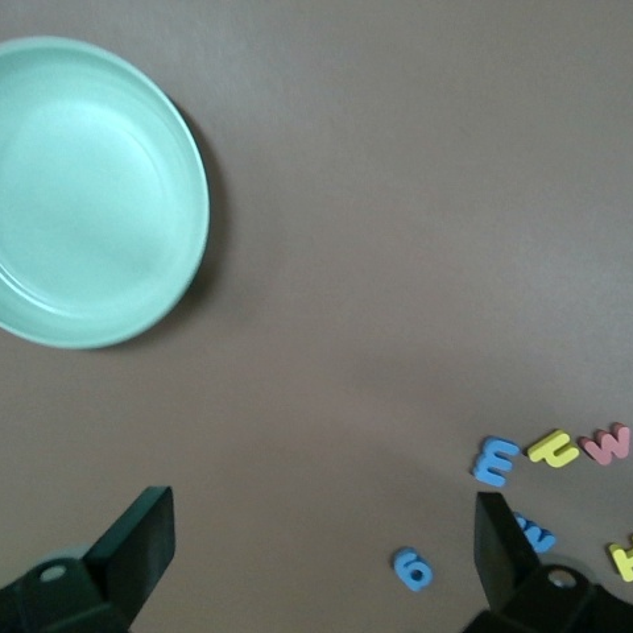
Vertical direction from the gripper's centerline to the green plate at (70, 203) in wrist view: Up.
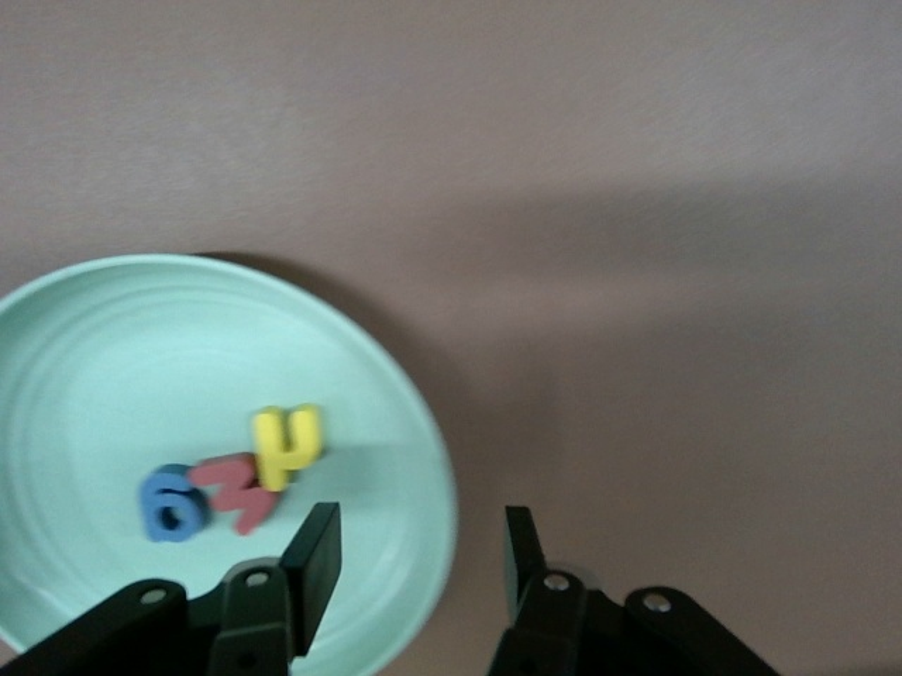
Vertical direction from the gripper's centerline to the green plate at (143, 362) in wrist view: Up.
